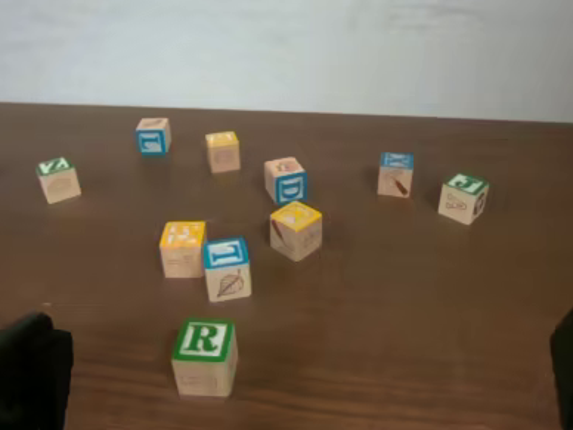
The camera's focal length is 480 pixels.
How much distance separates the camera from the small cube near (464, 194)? In camera coordinates, the small cube near (464, 194) has a depth of 40.6 cm.
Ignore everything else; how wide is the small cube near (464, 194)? The physical width of the small cube near (464, 194) comes out to 3.7 cm.
